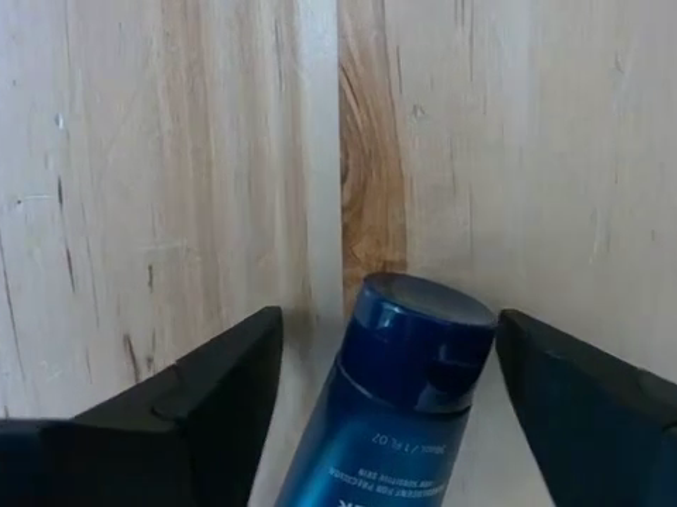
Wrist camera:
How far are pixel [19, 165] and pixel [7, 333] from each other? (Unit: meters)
0.040 meters
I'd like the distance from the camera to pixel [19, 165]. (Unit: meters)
0.106 meters
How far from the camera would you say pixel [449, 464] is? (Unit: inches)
3.9 inches
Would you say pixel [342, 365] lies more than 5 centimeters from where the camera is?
Yes
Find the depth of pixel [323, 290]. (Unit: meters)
0.113 meters
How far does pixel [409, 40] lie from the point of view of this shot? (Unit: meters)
0.107 meters
